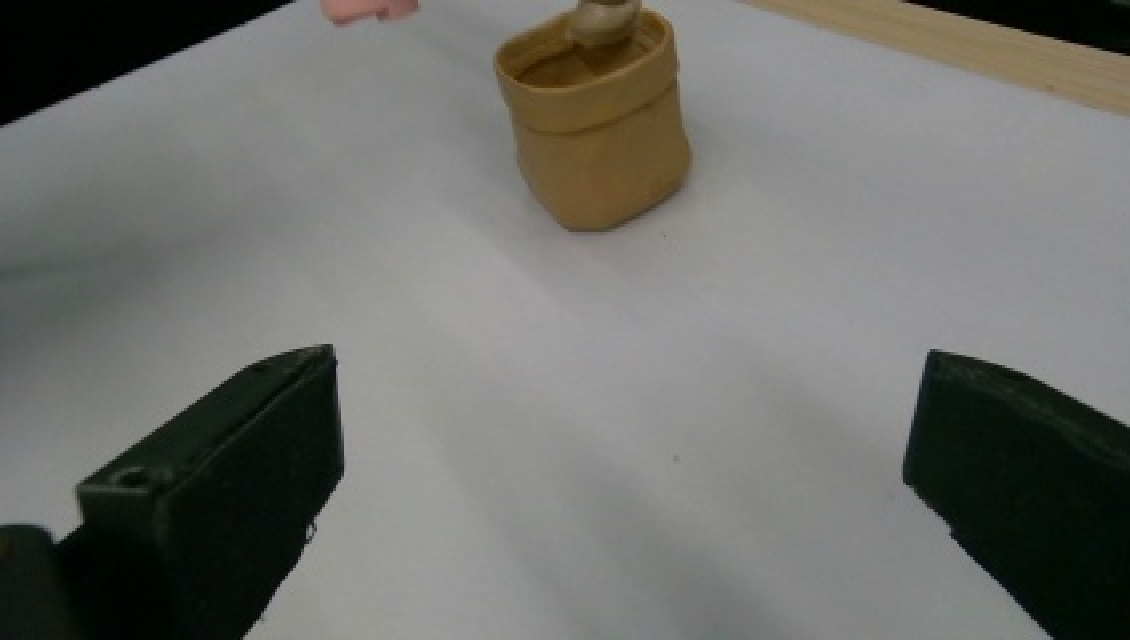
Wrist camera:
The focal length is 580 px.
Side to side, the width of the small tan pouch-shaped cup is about 7.2 centimetres.
